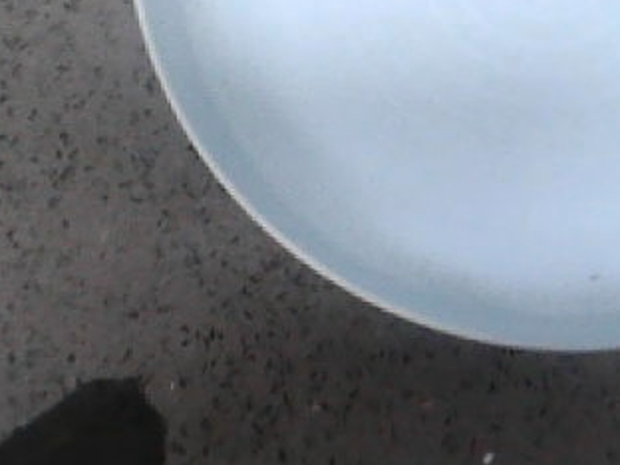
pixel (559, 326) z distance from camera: 8.1in
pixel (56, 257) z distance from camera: 8.9in
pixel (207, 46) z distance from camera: 8.7in
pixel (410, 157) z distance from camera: 8.7in
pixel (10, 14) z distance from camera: 9.3in
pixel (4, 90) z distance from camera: 9.2in
